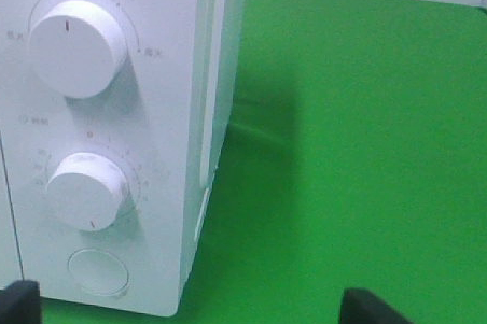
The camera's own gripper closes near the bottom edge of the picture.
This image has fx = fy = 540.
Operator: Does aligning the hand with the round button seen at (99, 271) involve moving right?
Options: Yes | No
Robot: No
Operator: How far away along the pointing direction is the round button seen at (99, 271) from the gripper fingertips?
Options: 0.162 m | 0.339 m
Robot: 0.162 m
